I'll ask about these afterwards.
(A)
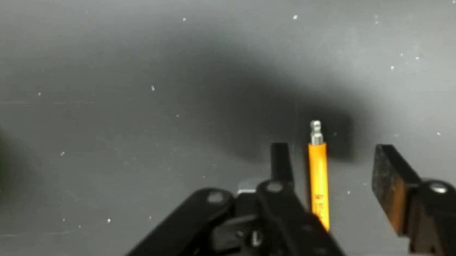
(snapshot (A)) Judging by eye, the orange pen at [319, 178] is 7.6 inches from the camera.
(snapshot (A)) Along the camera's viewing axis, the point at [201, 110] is 7.5 inches out.
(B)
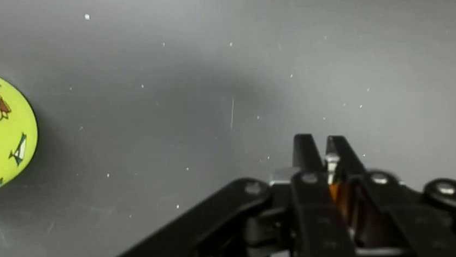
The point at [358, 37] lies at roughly 11.5 inches from the camera.
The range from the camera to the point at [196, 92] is 11.7 inches.
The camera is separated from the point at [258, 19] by 11.3 inches.
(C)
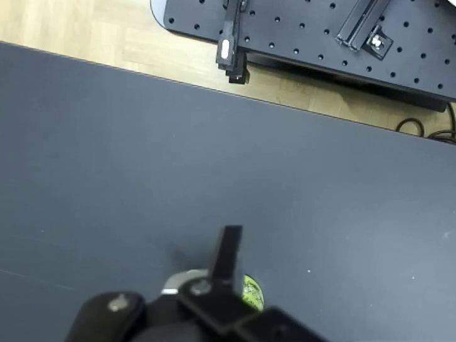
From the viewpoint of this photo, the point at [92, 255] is 25.5 inches away.
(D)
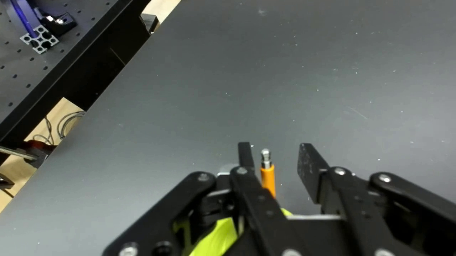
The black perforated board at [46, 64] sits 13.4 inches from the camera.
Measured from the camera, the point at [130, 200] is 11.4 inches away.
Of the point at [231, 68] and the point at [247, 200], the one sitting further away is the point at [231, 68].
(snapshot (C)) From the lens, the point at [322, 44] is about 21.9 inches away.
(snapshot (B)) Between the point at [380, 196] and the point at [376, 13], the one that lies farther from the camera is the point at [376, 13].
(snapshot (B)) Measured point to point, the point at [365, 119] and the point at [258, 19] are 4.4 inches apart.
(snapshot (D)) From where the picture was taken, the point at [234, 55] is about 13.4 inches away.
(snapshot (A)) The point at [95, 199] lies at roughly 8.1 inches from the camera.
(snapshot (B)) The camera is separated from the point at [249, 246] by 4.9 inches.
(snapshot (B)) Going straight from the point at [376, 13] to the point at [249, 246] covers 9.0 inches.
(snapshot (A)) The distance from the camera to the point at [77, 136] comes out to 7.7 inches.
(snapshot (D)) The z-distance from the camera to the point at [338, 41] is 12.9 inches.
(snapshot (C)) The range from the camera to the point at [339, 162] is 23.6 inches.
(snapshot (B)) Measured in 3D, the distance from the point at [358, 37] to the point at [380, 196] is 8.0 inches.
